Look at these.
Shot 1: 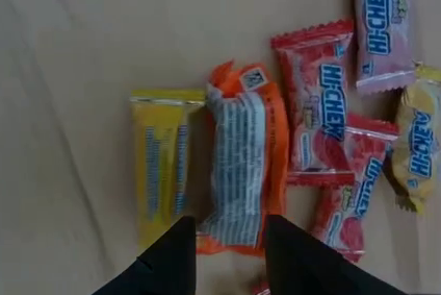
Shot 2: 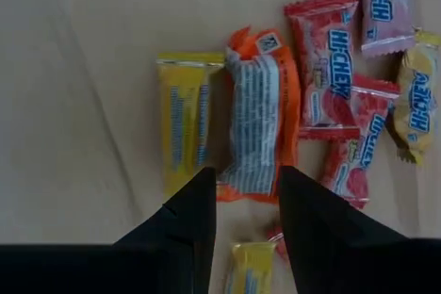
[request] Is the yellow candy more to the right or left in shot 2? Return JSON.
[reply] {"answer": "right"}
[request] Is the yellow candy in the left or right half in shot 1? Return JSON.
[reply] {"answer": "right"}
